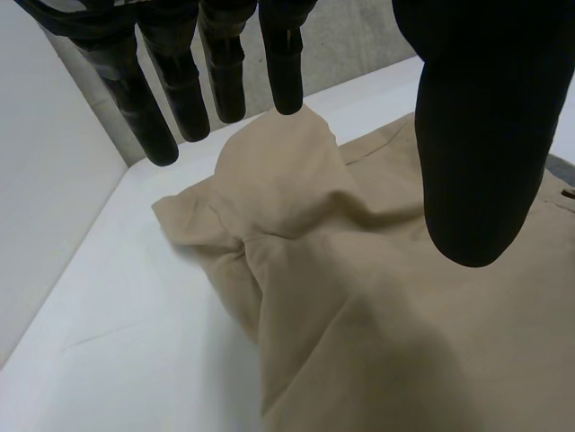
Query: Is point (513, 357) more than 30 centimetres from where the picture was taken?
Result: no
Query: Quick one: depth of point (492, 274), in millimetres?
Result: The depth is 240 millimetres.
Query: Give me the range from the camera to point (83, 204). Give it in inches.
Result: 22.2 inches, roughly.
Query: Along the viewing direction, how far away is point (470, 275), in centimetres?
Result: Approximately 24.4 centimetres.
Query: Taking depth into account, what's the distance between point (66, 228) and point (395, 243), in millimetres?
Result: ~462 millimetres
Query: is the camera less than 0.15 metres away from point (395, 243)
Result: no
